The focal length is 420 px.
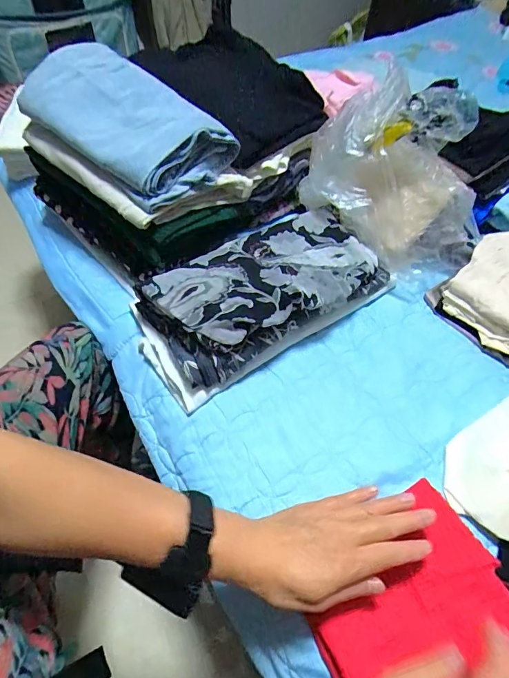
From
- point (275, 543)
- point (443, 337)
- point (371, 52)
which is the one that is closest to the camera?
point (275, 543)

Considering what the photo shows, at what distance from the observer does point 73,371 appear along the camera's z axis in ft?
1.806

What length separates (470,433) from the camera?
1.606ft

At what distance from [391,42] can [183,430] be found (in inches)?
54.27

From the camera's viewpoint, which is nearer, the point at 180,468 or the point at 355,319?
the point at 180,468

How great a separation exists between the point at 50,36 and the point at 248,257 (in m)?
1.500

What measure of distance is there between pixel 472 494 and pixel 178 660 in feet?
2.087

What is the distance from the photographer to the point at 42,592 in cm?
43.4

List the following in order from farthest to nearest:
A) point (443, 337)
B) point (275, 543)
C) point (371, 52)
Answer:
point (371, 52), point (443, 337), point (275, 543)

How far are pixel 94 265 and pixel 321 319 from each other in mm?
369

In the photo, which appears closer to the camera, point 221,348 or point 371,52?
point 221,348

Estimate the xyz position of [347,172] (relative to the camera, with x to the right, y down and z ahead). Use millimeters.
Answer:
(130, -231, 576)

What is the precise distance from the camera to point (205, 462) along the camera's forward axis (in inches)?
19.14

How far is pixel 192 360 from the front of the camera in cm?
49.9

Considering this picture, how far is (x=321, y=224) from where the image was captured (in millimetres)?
625

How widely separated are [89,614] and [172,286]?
0.638m

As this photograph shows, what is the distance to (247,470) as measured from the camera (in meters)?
0.475

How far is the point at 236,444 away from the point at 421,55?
1.434m

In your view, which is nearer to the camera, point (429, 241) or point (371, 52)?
point (429, 241)

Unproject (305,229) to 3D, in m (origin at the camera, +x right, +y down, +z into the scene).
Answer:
(0.077, -0.164, 0.621)

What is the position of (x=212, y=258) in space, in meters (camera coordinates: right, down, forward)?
(-0.056, -0.108, 0.561)

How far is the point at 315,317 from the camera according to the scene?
58.2cm

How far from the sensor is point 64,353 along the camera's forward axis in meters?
0.560
